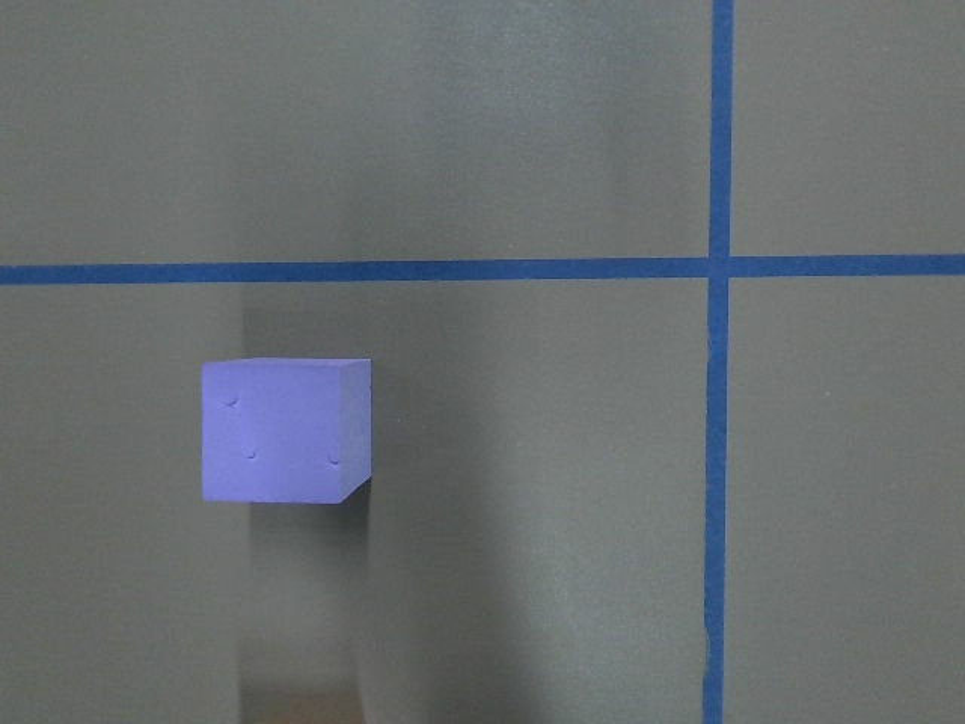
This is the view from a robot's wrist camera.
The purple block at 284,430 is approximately 3.1in in width.
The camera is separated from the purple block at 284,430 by 11.7in.
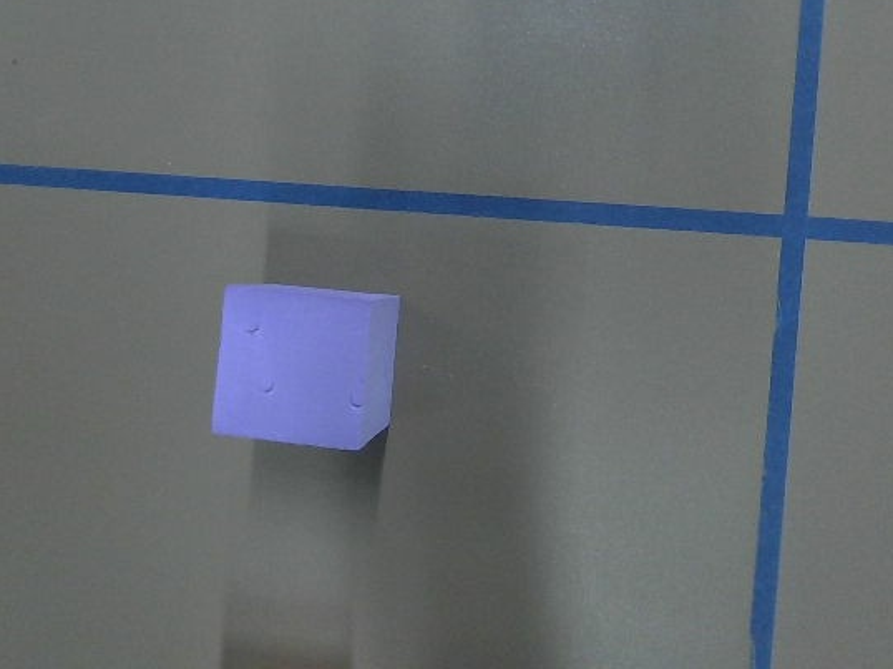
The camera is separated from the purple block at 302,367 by 11.9in.
